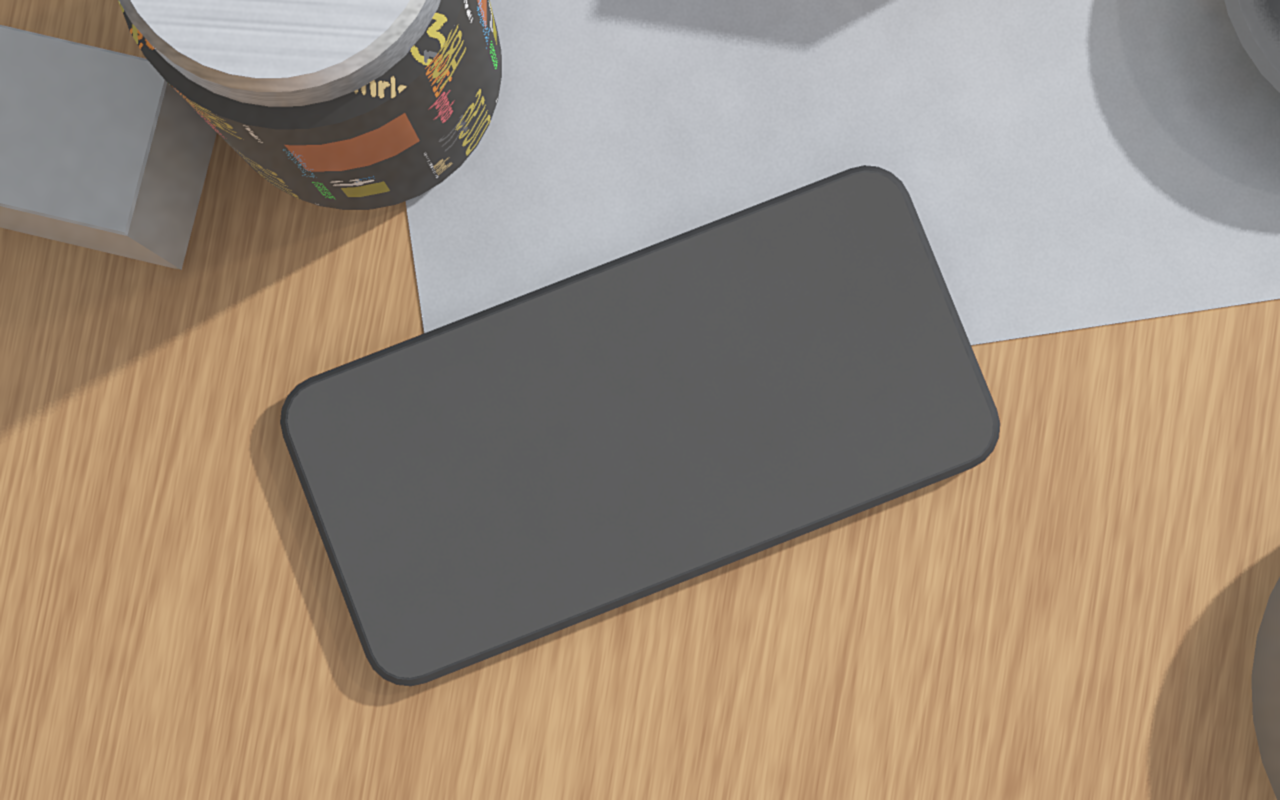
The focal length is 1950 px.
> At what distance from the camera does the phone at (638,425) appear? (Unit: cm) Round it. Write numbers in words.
Forty-four centimetres
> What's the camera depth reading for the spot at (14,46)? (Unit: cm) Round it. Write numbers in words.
Forty centimetres
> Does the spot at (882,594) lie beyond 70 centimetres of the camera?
Nope
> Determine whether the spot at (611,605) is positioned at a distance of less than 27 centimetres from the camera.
Nope
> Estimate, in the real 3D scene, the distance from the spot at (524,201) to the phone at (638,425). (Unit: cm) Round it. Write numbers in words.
Six centimetres
